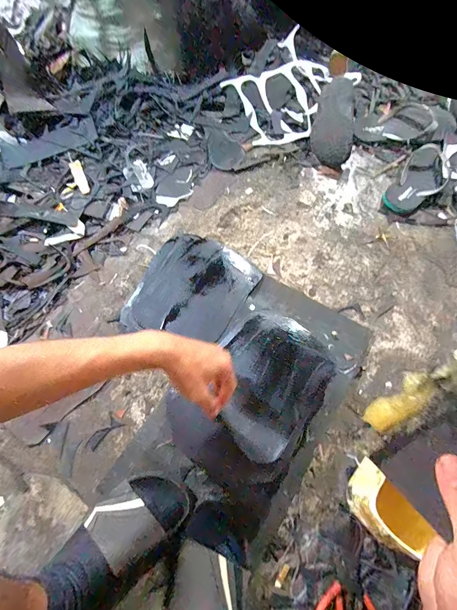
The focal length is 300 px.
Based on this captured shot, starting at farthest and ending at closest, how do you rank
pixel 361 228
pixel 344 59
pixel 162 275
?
pixel 344 59 > pixel 361 228 > pixel 162 275

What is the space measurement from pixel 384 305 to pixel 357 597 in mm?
509

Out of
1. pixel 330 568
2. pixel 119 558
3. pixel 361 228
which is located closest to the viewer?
pixel 119 558

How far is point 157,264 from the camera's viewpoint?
2.208 ft

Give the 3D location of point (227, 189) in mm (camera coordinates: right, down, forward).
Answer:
(-3, -290, 764)

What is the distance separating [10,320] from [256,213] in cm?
62.1

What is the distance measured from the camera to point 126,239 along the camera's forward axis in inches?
29.62

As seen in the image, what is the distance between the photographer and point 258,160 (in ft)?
2.637

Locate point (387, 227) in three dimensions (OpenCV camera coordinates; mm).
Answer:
(387, -188, 737)

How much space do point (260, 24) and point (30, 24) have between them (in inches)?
30.72

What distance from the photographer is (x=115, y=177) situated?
0.796 m

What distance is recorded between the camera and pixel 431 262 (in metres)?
0.703

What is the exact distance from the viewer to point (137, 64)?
2.827 feet

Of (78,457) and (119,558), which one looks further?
(78,457)

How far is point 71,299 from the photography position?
0.689m

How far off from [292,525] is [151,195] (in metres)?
0.775

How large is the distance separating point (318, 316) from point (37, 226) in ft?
2.343

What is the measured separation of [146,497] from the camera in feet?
1.542

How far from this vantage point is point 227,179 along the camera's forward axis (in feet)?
2.558

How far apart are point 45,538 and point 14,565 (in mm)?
51

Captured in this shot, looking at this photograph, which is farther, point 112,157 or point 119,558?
point 112,157

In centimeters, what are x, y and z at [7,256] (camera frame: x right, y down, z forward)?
(-53.0, -11.7, 72.8)

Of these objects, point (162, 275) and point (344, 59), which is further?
point (344, 59)
